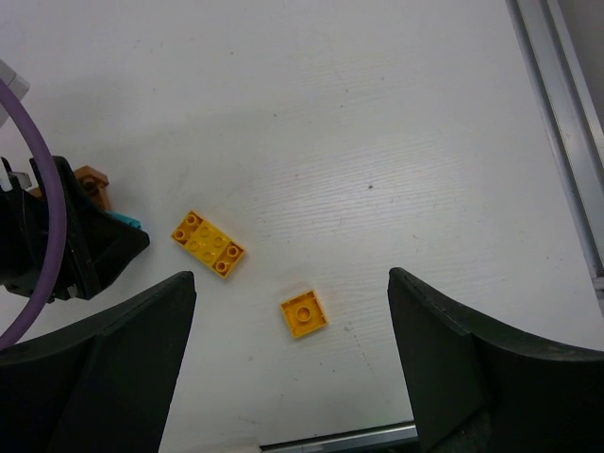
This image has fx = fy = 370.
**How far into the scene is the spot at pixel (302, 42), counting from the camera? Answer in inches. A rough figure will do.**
The spot at pixel (302, 42) sits about 15in away.

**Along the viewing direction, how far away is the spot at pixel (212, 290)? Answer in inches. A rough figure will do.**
The camera is 13in from the spot at pixel (212, 290).

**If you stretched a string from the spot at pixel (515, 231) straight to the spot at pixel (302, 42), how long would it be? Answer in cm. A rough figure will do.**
That's roughly 27cm.

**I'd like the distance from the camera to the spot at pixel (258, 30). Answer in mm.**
Approximately 379mm.

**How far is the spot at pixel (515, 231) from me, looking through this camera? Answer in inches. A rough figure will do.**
About 13in.

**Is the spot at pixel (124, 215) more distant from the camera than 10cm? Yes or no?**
Yes

